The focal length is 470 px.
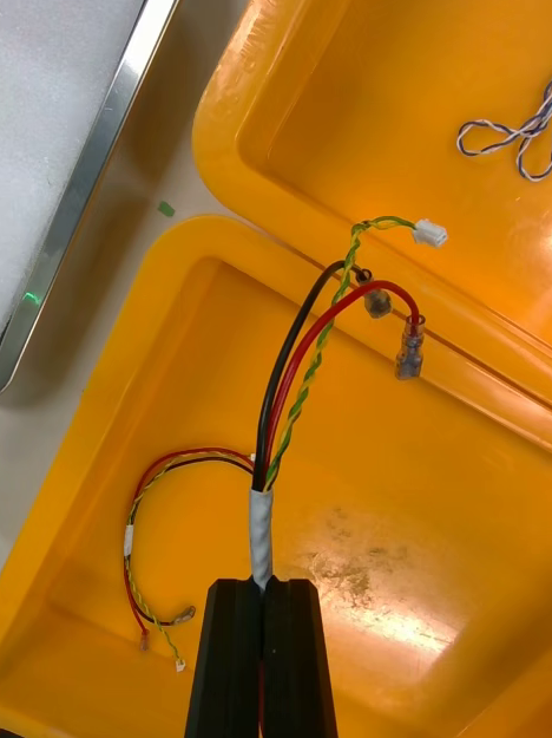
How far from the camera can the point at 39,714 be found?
0.841 feet

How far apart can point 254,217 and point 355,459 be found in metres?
0.154

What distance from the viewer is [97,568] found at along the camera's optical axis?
295 millimetres

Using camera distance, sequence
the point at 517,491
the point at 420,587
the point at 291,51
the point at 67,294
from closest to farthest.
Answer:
the point at 291,51
the point at 67,294
the point at 517,491
the point at 420,587

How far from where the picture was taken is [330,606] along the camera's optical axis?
0.297 meters

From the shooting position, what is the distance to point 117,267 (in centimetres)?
23.6

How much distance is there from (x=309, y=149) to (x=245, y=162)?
6.6cm

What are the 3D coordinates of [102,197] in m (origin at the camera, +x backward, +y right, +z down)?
(-0.225, -0.085, -0.084)

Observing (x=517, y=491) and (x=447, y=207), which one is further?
(x=517, y=491)

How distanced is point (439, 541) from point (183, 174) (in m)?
0.248

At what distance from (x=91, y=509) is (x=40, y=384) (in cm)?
8.2

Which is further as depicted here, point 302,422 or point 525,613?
point 525,613

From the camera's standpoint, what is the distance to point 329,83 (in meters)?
0.203

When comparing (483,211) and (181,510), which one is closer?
(483,211)

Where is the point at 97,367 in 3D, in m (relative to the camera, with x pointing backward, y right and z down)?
(-0.181, -0.070, 0.000)

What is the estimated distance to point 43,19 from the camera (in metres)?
0.193

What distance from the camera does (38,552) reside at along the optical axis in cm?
21.3

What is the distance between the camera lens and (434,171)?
0.697ft

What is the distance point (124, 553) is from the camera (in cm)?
28.5

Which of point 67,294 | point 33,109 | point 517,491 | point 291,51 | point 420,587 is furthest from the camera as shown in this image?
point 420,587

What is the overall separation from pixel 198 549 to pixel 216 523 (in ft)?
0.076

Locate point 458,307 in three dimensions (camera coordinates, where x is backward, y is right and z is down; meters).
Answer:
(-0.171, 0.066, -0.022)

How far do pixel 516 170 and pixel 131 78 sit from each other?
0.556 ft
